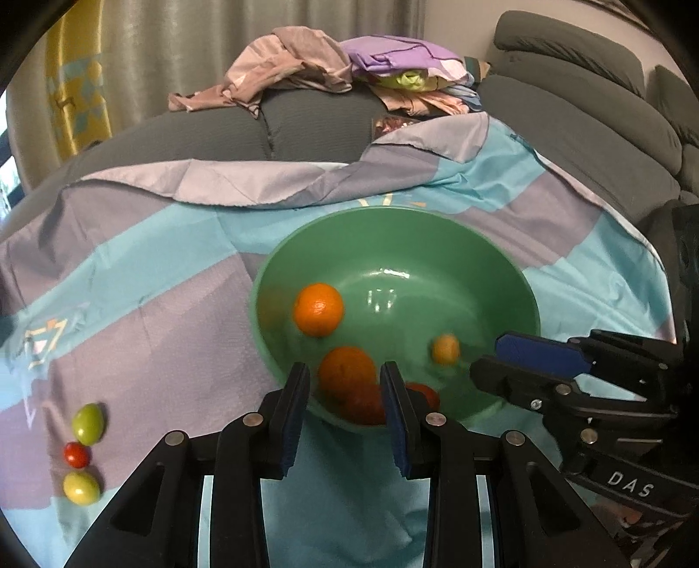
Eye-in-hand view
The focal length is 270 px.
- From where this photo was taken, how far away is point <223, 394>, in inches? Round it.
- Estimated at 7in.
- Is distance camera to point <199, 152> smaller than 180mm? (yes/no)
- No
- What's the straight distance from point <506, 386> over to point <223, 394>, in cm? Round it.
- 19cm
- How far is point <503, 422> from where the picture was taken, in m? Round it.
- The camera is 0.17m from point <503, 422>.
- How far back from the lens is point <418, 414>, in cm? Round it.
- Roughly 8cm from the viewpoint.
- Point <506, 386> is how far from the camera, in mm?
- 100mm.
